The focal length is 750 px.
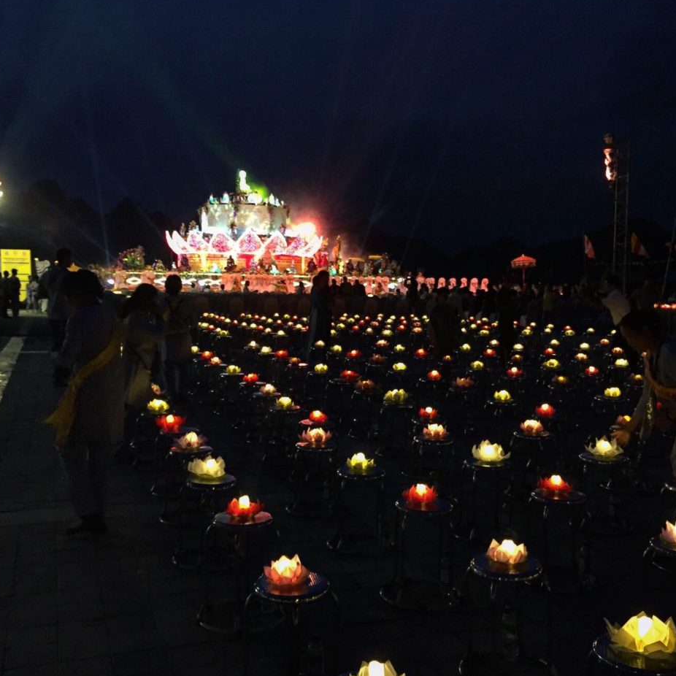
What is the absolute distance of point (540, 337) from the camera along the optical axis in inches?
735

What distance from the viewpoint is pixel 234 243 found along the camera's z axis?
4028cm

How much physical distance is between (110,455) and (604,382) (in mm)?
9905

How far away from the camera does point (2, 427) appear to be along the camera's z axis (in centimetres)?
1006

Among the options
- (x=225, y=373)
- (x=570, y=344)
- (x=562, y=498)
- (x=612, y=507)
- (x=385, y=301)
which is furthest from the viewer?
(x=385, y=301)

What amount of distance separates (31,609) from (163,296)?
6920 mm

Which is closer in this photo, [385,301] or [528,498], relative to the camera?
[528,498]

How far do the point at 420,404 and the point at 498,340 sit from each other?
13.4ft

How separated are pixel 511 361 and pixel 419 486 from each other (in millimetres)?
7243

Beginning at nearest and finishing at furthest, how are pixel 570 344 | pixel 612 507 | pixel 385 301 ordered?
pixel 612 507
pixel 570 344
pixel 385 301

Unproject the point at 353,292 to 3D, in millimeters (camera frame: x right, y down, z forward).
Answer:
(562, -1636, 26867)

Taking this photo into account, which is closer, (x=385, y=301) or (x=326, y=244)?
(x=385, y=301)

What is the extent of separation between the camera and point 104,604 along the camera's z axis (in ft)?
15.5

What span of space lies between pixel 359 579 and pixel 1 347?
17.1 metres

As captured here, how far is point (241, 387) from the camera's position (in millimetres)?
10193

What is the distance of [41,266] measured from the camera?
37376 millimetres

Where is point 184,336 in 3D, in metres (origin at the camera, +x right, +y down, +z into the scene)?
(-2.18, -0.02, 10.62)

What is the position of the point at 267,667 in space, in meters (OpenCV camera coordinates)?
(-0.37, 1.75, 3.96)

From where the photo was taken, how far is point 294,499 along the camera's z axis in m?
6.89

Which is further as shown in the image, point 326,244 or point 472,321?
point 326,244

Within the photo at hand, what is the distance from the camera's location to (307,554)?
18.8ft

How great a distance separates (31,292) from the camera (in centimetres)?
3302

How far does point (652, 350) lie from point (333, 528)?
2.96 m
